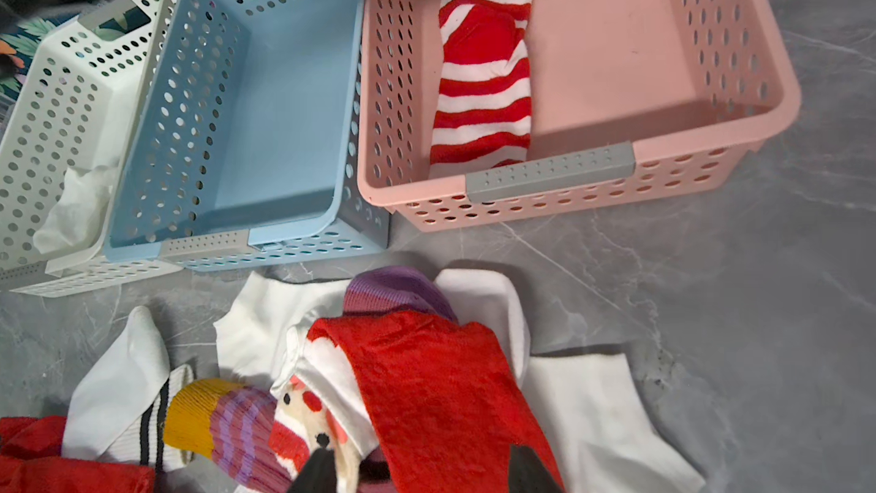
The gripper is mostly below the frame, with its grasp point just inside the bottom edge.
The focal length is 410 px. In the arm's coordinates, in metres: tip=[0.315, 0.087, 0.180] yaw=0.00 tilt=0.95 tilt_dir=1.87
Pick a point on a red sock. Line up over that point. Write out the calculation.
Red sock: at (439, 386)
Going straight down, the gripper lands at: (526, 451)
Gap right in the image ≈ -0.037 m
Gap up in the image ≈ 0.030 m
Image right, in the arm's axes = (cos(yaw), sin(yaw)) = (cos(0.00), sin(0.00)) = (1.000, 0.000)
Image up, in the arm's axes = (-sin(yaw), cos(yaw)) = (0.000, 1.000)
Move = gap right * image right + gap up * image up = -0.037 * (1.000, 0.000) + 0.030 * (0.000, 1.000) = (-0.037, 0.030) m
Target = tip + move = (0.315, 0.087) + (-0.037, 0.030) = (0.278, 0.117) m
Distance to move = sqrt((-0.037)^2 + 0.030^2) = 0.048 m
Lined up to begin with (within 0.02 m)? 0.048 >= 0.02, so no
